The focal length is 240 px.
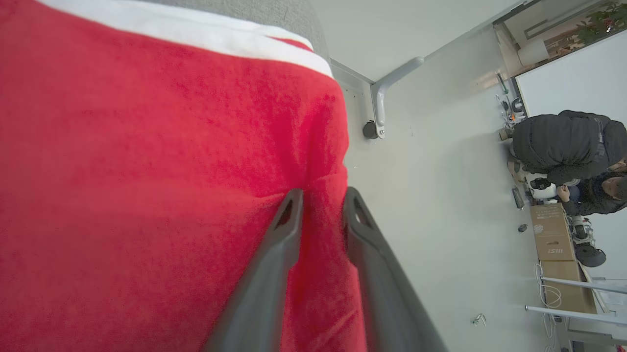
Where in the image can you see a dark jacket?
[563,144]

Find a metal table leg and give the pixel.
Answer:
(386, 83)

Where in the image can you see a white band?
(196, 30)

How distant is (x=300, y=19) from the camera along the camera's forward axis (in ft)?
0.74
